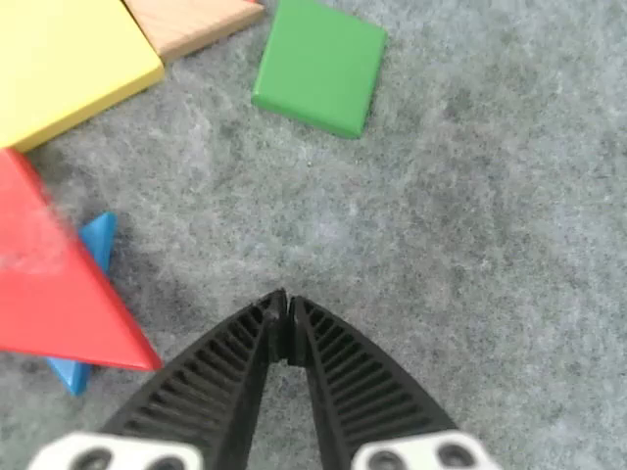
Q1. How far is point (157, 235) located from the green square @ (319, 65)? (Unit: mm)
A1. 69 millimeters

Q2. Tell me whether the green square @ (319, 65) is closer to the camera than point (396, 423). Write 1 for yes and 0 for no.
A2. 0

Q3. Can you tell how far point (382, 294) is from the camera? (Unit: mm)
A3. 139 millimeters

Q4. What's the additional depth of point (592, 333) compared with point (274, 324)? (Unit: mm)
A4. 44 millimeters

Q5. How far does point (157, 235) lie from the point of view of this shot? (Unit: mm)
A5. 127 millimeters

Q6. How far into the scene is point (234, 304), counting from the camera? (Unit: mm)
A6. 130 millimeters

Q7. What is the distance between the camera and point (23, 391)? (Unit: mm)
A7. 118 millimeters

